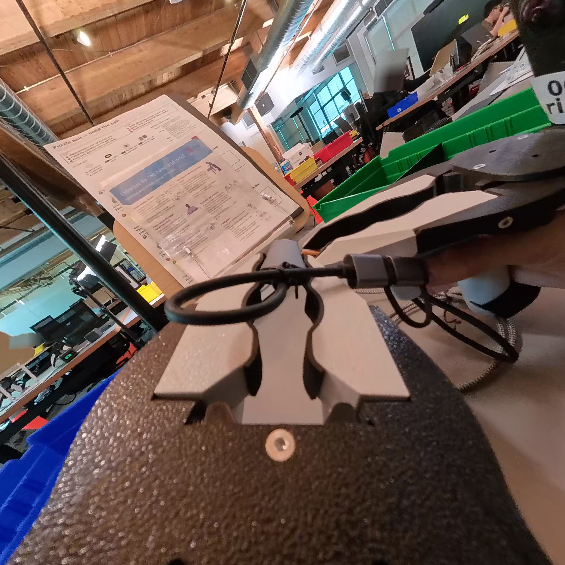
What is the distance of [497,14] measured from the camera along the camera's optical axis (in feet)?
10.489

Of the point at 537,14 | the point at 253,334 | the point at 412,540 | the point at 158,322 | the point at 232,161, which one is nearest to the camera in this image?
the point at 412,540

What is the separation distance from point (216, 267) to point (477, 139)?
47.5 cm

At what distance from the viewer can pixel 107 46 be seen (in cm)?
315.6

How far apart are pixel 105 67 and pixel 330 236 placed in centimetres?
495.2

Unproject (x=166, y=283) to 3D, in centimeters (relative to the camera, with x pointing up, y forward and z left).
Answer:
(-0.2, 41.4, 20.3)

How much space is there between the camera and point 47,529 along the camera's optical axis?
42 millimetres

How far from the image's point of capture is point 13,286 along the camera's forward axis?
15.590 ft

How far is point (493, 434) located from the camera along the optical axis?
14.4cm

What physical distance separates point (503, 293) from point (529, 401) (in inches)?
2.64

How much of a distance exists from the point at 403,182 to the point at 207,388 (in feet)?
0.614

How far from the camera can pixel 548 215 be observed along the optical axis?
10.6 centimetres

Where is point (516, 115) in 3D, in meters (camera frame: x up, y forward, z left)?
(0.229, 0.326, -0.322)

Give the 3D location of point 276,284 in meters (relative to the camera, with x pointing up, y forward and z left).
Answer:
(-0.001, 0.108, 0.003)

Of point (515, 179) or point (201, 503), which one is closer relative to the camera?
point (201, 503)

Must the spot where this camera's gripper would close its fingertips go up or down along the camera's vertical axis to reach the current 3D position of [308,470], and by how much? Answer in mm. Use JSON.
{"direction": "down", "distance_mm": 51}

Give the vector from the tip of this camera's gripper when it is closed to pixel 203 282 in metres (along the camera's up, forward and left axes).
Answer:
(-0.014, -0.067, 0.028)

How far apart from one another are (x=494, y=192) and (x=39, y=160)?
5.158 metres

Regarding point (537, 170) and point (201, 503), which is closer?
point (201, 503)

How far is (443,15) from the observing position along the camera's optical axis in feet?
14.391

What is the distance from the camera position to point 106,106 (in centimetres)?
408.8

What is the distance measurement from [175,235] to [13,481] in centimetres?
37.4

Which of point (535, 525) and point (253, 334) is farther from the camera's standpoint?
point (535, 525)

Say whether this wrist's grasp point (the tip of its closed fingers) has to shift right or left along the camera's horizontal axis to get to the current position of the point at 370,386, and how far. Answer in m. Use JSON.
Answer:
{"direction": "right", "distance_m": 0.025}

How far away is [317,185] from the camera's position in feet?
6.835

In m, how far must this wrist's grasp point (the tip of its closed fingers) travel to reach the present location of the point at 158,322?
0.785

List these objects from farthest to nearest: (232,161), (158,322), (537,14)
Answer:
(158,322), (232,161), (537,14)
